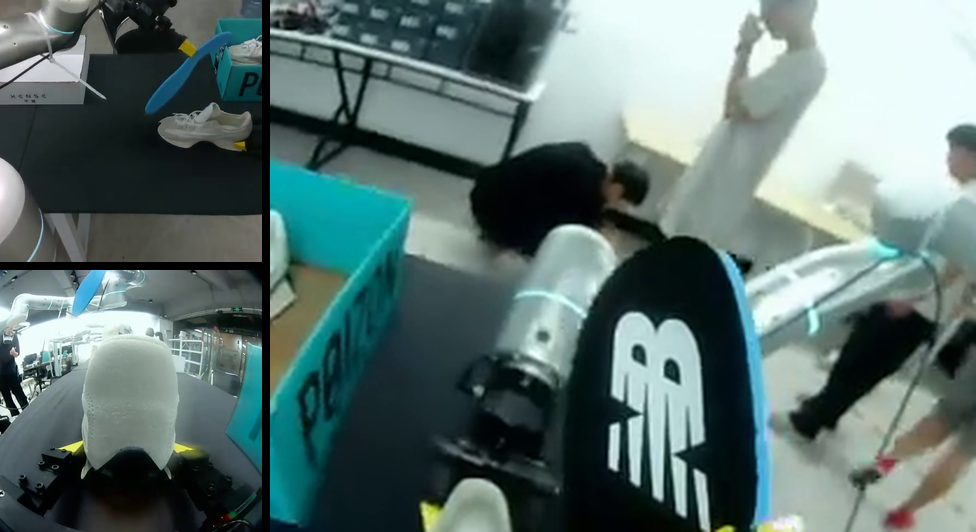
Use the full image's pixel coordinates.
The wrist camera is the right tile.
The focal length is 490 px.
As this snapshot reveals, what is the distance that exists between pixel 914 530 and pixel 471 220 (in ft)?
9.155

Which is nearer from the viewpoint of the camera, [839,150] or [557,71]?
[557,71]

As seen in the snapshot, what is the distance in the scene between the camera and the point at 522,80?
2387 mm

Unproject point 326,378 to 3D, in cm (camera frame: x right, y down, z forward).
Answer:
(-30.0, 9.3, 41.6)

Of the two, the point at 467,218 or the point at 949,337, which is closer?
the point at 467,218

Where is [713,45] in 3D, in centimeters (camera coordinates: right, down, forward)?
(46.8, -133.1, 271.8)

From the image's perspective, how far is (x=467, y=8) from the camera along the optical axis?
7.179 feet

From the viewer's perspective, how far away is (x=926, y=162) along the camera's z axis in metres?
3.134

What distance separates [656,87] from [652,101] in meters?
0.087

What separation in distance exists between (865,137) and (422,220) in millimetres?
2825

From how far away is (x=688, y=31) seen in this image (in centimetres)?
267.4

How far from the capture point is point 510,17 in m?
2.223

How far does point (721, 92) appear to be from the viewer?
285.1cm

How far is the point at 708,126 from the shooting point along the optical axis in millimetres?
2947

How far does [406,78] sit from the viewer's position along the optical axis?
8.761 feet

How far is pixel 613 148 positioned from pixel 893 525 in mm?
2590

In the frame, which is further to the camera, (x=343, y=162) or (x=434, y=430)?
(x=343, y=162)

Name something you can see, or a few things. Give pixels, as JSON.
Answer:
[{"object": "insole", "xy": [674, 414]}]
